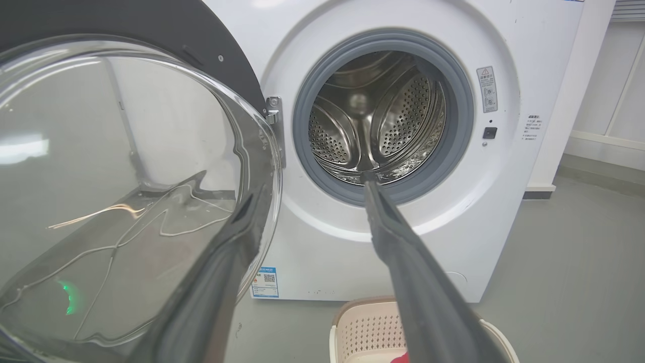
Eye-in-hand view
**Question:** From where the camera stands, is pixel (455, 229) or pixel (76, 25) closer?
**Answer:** pixel (76, 25)

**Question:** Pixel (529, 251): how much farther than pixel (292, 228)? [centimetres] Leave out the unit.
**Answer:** 29.3

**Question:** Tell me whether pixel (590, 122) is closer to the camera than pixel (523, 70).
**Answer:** no

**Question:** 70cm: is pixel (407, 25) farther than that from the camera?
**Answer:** no

